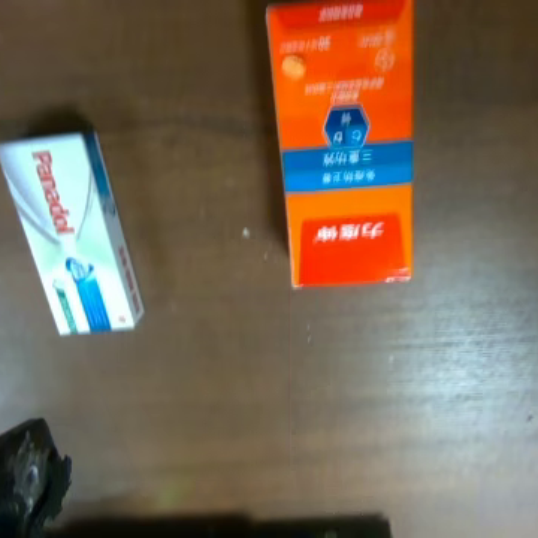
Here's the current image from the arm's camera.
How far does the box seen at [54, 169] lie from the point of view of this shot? Approximately 0.270 meters.
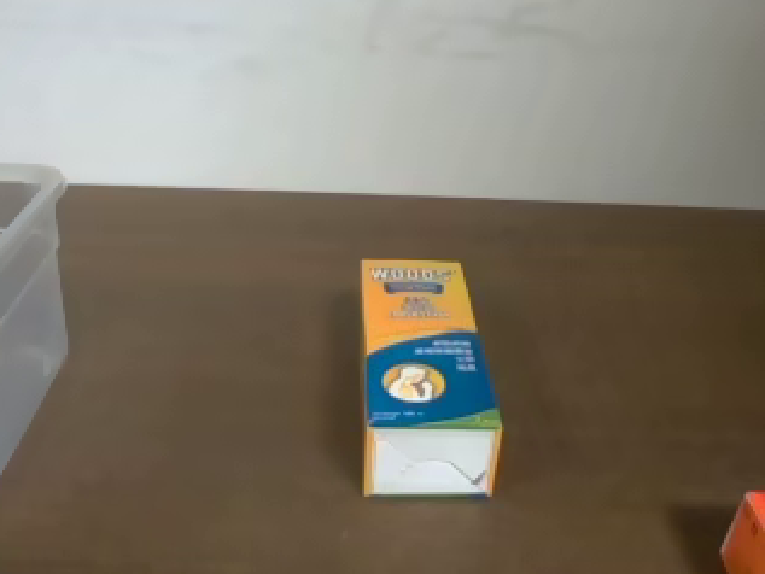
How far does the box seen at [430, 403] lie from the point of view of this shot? Approximately 0.334 meters.
